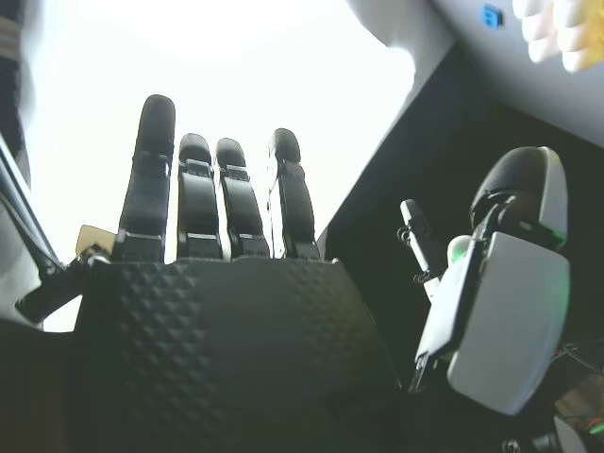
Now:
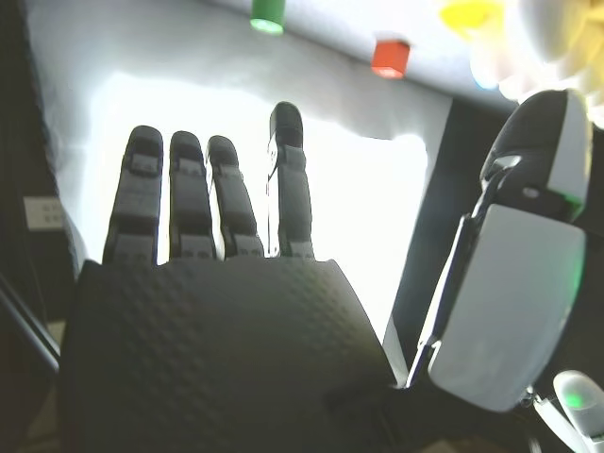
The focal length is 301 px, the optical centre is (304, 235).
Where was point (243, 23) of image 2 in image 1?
out of view
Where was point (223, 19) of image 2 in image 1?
out of view
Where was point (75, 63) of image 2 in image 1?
out of view
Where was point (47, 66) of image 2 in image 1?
out of view
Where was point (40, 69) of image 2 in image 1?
out of view
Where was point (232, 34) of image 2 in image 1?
out of view
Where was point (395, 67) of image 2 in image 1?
out of view
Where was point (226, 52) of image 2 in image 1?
out of view
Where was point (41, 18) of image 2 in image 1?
out of view
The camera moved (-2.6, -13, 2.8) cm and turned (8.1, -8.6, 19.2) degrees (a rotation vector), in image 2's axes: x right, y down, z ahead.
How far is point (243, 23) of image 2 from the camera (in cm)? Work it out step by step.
Match in image 1: out of view, so can't triangulate
Depth by eye ≈ 28.7 cm
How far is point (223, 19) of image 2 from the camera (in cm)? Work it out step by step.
Match in image 1: out of view, so can't triangulate
Depth by eye ≈ 27.7 cm
